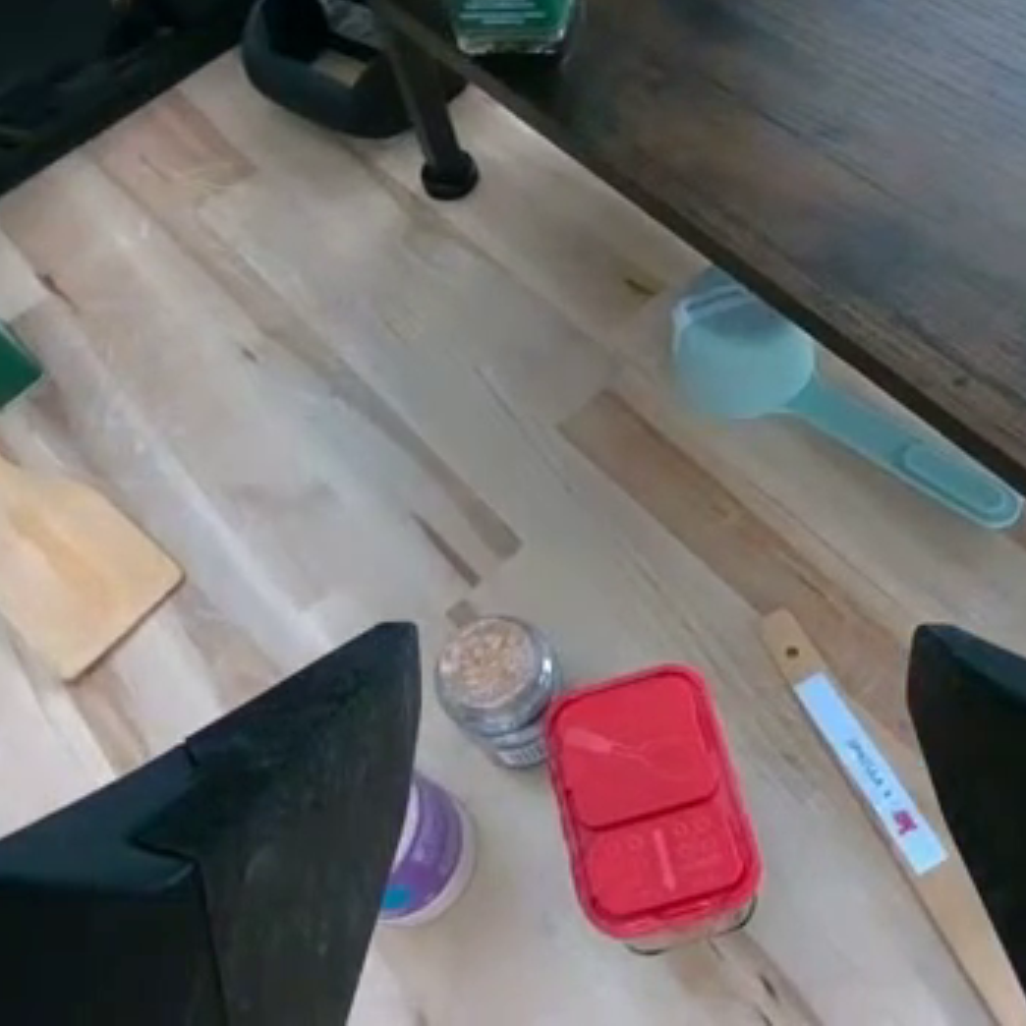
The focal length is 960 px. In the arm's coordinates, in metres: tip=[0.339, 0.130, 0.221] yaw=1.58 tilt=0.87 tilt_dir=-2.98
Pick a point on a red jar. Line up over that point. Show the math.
Red jar: at (658, 832)
Where the gripper would land: (725, 859)
Error right in the image ≈ -0.016 m
Error up in the image ≈ 0.007 m
Image right, in the arm's axes = (cos(yaw), sin(yaw)) = (cos(1.58), sin(1.58)) = (-0.009, 1.000)
Image up, in the arm's axes = (-sin(yaw), cos(yaw)) = (-1.000, -0.009)
Move = error right × image right + error up × image up = -0.016 × (-0.009, 1.000) + 0.007 × (-1.000, -0.009) = (-0.007, -0.016) m
New position = tip + move = (0.339, 0.130) + (-0.007, -0.016) = (0.332, 0.114) m
Distance to move = √((-0.007)² + (-0.016)²) = 0.017 m
Lined up before the move (within 0.02 m)? 0.017 < 0.02, so yes
